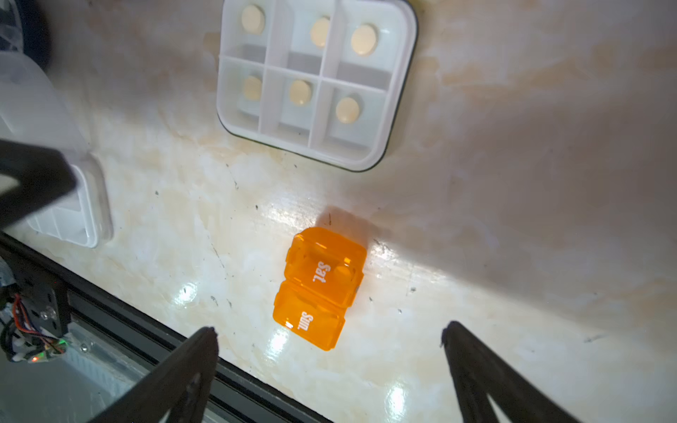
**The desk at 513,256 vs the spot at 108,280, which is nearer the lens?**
Going with the desk at 513,256.

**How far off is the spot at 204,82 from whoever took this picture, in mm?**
I'd say 149 mm.

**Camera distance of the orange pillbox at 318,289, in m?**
The camera is 0.128 m from the orange pillbox at 318,289.

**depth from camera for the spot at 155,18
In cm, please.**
Estimated at 15.0 cm.

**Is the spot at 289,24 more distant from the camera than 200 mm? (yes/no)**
No

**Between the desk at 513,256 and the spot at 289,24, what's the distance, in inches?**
It's about 6.1 in.

